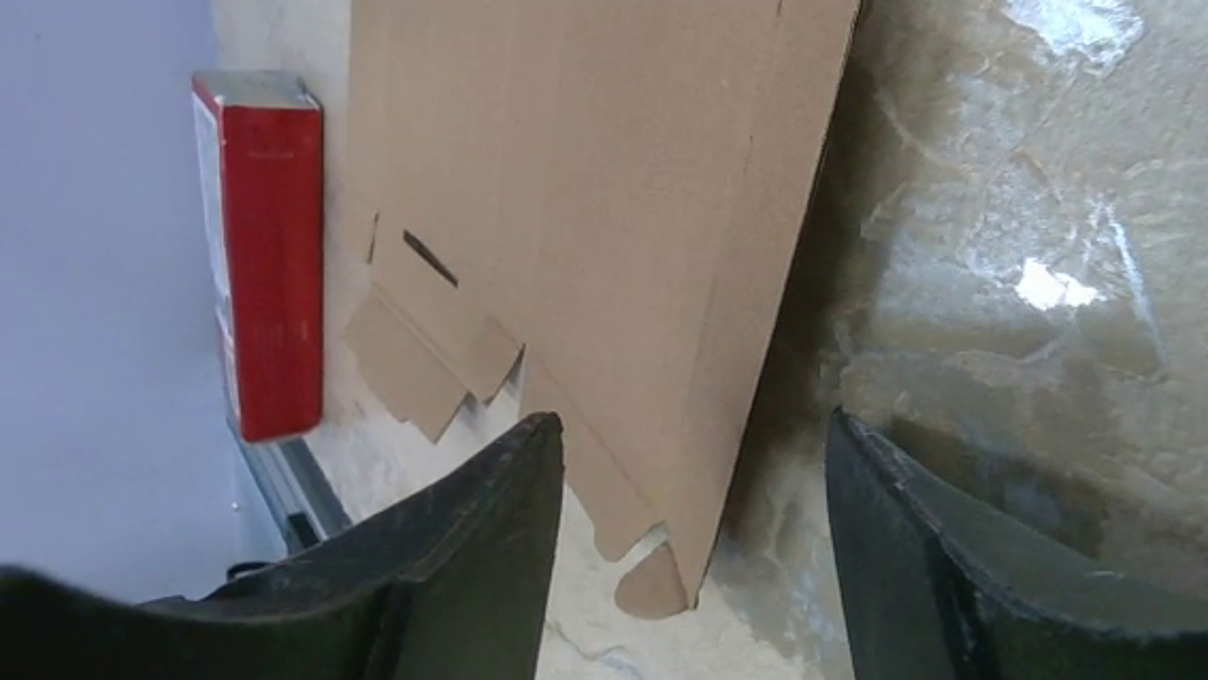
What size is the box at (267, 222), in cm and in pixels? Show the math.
Physical size: about 18.7 cm
Opposite edges: (253, 74), (288, 434)
Size in the image = sqrt((288 - 253)^2 + (434 - 74)^2) = 362 px
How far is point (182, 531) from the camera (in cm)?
69.7
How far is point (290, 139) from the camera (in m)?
0.367
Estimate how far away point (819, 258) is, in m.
0.155
